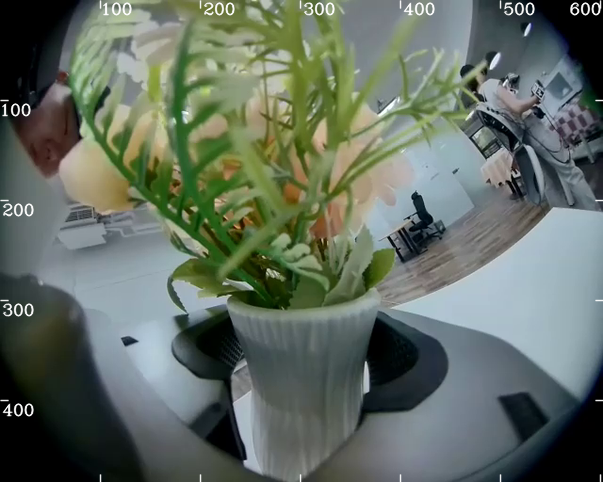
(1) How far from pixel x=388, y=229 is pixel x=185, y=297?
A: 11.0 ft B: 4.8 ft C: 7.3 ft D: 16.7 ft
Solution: D
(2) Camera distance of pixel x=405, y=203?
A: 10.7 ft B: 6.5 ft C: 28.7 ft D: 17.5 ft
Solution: A
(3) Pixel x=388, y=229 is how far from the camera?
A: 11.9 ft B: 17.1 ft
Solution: A
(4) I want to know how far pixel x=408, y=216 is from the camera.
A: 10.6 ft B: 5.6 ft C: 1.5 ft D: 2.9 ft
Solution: A
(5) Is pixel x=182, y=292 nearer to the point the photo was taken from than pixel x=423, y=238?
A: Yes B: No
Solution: A
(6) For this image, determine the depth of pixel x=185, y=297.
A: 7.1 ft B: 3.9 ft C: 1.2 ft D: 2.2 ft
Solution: A
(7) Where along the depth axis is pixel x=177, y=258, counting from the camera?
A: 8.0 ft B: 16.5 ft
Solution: A
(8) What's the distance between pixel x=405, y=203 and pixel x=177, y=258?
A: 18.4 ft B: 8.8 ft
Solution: A
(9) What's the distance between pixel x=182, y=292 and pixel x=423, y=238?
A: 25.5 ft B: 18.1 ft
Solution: B
